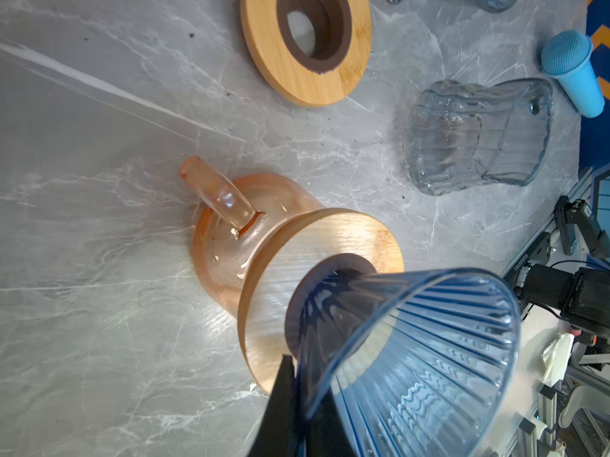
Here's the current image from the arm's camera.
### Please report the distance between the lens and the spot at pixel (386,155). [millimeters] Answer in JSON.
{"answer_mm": 265}

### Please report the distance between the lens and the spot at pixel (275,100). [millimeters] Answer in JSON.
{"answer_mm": 196}

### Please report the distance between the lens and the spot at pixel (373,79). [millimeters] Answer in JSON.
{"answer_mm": 237}

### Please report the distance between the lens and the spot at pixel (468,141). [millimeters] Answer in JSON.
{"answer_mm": 218}

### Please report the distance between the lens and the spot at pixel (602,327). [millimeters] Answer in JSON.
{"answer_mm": 383}

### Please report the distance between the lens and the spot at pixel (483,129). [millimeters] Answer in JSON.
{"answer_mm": 209}

